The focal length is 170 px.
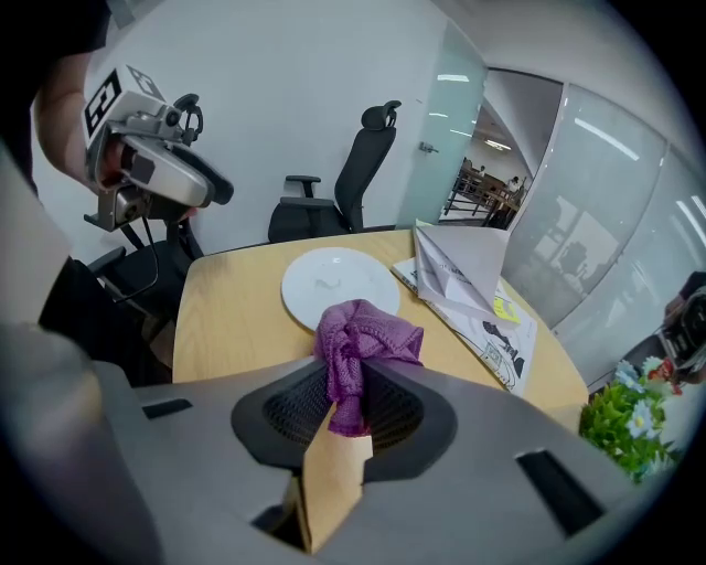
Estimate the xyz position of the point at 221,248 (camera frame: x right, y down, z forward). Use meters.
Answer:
(-1.022, -0.226, 1.144)

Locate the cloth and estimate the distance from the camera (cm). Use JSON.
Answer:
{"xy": [362, 350], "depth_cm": 10.0}

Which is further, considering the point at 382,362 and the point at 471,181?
the point at 471,181

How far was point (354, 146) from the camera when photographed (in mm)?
917

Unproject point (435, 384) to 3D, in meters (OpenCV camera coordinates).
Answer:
(0.039, 0.048, 0.062)

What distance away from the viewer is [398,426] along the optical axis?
6.3 centimetres

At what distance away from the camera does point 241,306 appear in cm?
17.9

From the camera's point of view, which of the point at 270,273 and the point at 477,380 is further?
the point at 270,273

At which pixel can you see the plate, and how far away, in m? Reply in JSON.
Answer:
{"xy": [339, 287], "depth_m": 0.223}

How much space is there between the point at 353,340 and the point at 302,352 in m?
0.079

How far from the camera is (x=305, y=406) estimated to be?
0.073 m

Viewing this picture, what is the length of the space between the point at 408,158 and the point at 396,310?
5.434 feet

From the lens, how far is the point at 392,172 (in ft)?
4.417

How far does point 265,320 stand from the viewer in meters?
0.173

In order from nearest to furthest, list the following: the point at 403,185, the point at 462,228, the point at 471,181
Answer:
the point at 462,228 → the point at 403,185 → the point at 471,181

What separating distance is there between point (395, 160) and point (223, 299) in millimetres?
1628

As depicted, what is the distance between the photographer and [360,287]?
226mm

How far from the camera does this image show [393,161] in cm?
127.4

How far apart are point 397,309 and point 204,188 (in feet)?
0.750
